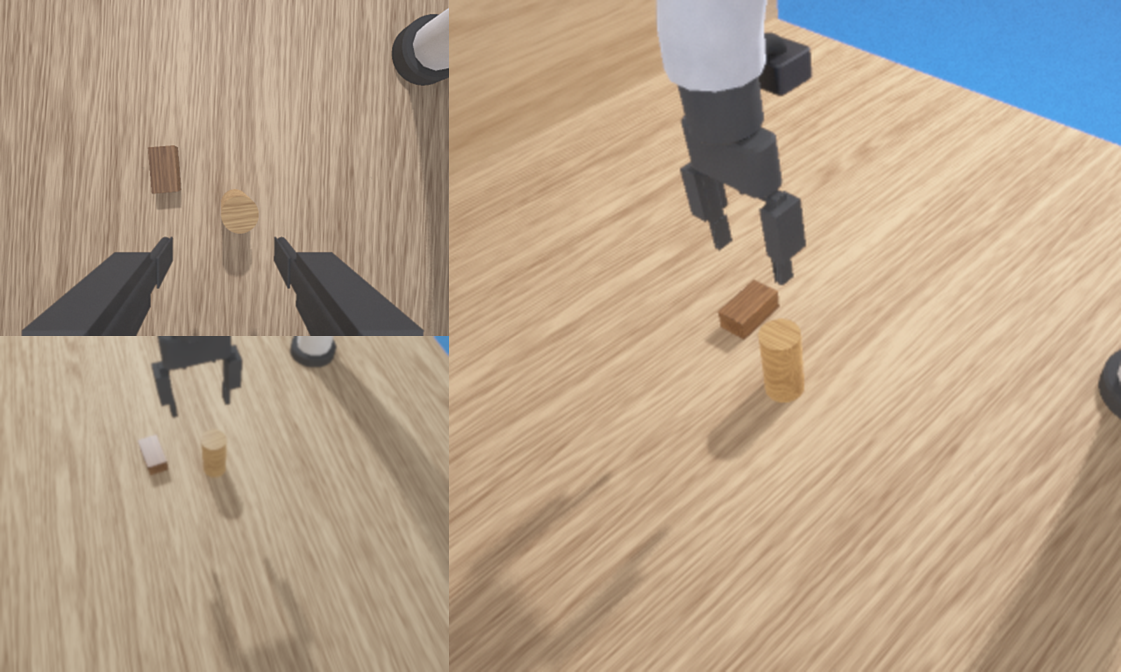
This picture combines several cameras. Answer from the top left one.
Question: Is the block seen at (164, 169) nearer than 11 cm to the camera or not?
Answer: Nope.

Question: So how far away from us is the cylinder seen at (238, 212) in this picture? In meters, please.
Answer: The cylinder seen at (238, 212) sits about 0.212 m away.

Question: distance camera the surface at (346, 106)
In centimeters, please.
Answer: Maybe 29.3 cm.

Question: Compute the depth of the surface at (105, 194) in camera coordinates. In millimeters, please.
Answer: About 284 mm.

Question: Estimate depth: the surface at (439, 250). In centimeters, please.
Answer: The camera is 29.3 cm from the surface at (439, 250).

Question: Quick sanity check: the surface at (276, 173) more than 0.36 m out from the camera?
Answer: Nope.

